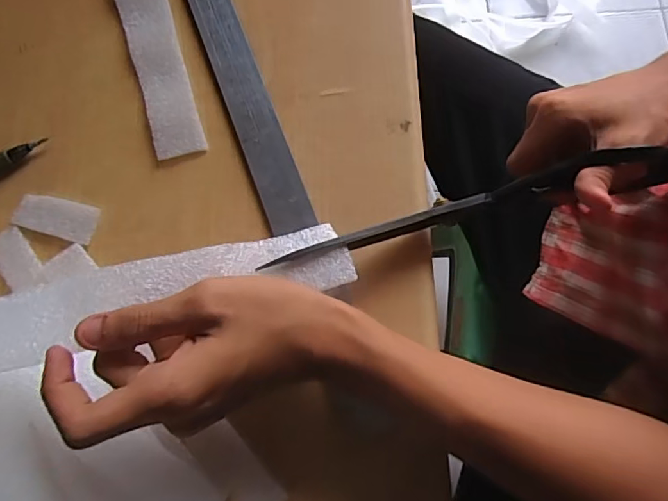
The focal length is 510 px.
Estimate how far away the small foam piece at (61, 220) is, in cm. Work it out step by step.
Endpoints: (18, 205), (96, 229)
True size: about 5.2 cm
Size in pixels = sqrt((96 - 18)^2 + (229 - 205)^2) = 82 px
Depth = focal length * true size / size in pixels = 510 * 5.2 / 82 = 32.3 cm
